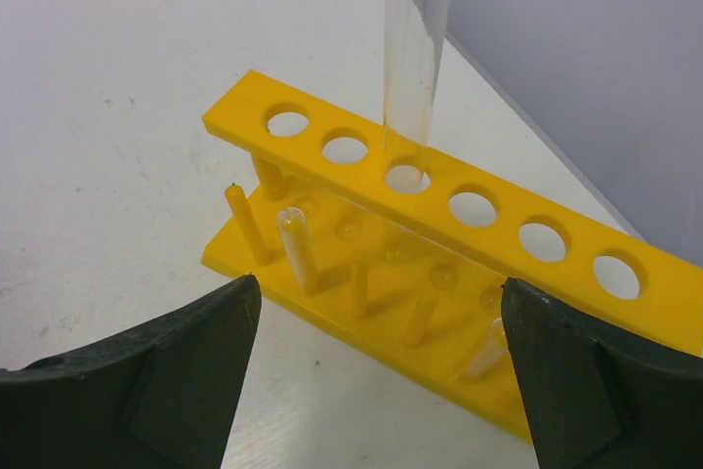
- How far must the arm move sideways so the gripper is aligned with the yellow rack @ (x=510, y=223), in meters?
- 0.054 meters to the right
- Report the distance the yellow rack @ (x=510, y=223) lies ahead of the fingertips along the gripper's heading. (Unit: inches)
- 1.4 inches
